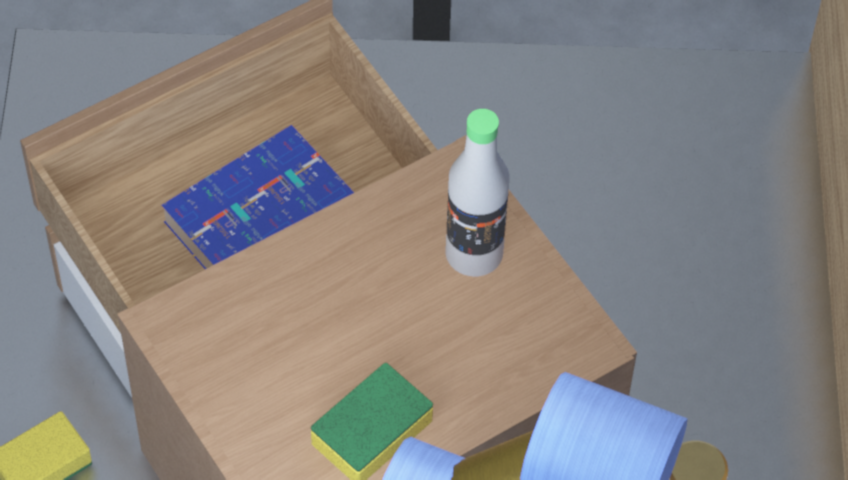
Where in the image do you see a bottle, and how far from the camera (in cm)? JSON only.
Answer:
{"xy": [477, 200], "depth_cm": 233.8}

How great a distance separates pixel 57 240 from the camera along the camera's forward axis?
8.786ft

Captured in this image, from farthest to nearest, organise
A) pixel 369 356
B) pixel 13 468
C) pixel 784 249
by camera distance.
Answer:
pixel 784 249
pixel 13 468
pixel 369 356

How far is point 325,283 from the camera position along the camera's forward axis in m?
2.45

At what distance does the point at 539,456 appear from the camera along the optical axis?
205.1 cm

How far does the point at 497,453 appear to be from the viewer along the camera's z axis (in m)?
2.11

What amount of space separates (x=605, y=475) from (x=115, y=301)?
69.1cm

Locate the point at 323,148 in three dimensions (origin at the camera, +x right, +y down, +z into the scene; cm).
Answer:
(-11.4, -10.4, 270.8)

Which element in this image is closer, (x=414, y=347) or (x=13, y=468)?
(x=414, y=347)

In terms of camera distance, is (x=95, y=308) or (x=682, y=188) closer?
(x=95, y=308)

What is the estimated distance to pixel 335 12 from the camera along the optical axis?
4.08 meters

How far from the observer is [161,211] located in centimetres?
265.7

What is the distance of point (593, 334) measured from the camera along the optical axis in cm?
241.9

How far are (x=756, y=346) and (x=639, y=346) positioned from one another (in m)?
0.14

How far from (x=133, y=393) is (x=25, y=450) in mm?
165

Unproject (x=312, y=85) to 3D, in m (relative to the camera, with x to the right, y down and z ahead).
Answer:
(-0.129, -0.179, 2.756)

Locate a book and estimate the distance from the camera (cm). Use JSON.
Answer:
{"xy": [253, 198], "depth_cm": 262.8}

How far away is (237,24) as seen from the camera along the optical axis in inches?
160.09

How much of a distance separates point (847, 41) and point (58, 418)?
996 millimetres
